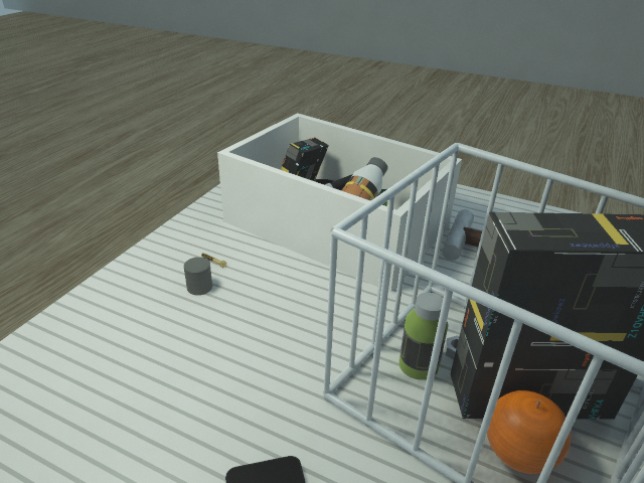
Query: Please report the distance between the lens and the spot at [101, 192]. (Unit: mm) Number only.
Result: 2214
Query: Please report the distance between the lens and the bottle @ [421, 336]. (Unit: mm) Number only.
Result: 559
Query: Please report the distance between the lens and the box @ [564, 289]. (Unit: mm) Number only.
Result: 456
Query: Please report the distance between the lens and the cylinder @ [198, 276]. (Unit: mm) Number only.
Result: 683
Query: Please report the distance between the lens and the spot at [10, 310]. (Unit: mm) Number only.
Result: 1613
